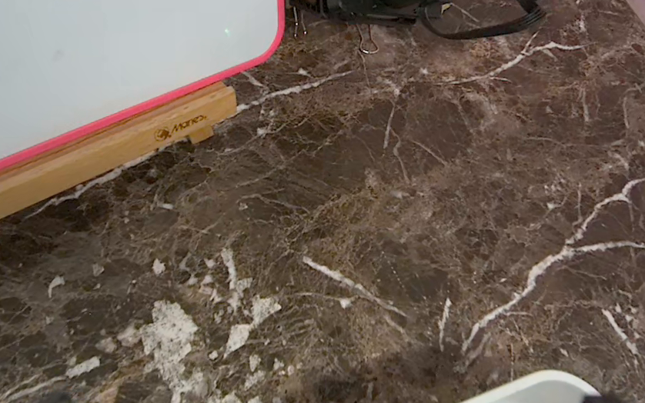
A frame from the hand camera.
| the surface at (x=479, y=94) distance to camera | 0.497 m |
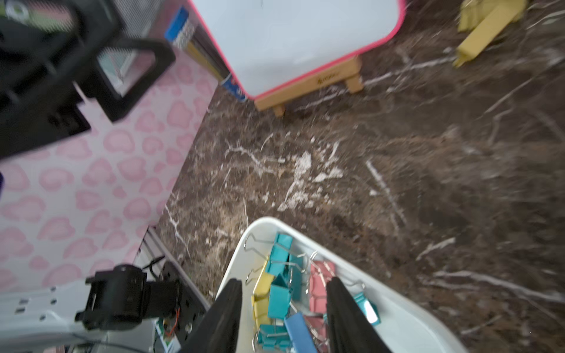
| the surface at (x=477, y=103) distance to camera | 0.209 m |
